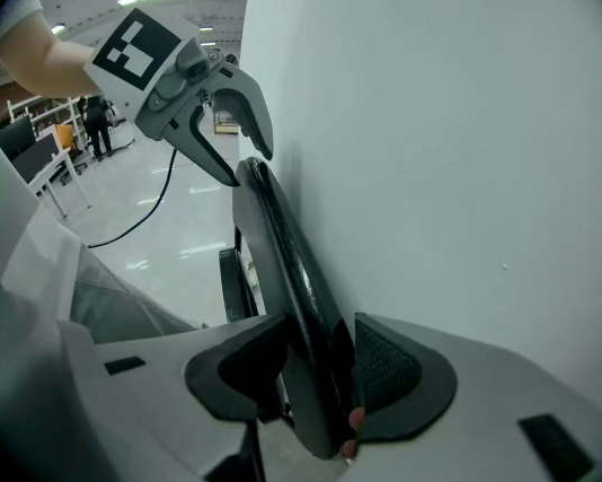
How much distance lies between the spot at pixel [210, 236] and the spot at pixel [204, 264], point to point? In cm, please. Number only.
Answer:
26.2
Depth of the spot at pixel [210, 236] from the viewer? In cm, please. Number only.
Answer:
129.2
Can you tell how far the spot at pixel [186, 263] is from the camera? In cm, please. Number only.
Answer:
111.1
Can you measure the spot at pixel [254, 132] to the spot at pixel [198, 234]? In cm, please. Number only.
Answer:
137.0
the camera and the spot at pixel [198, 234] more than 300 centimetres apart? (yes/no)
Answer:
no
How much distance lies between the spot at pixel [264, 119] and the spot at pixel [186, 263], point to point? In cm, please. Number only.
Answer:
126.7
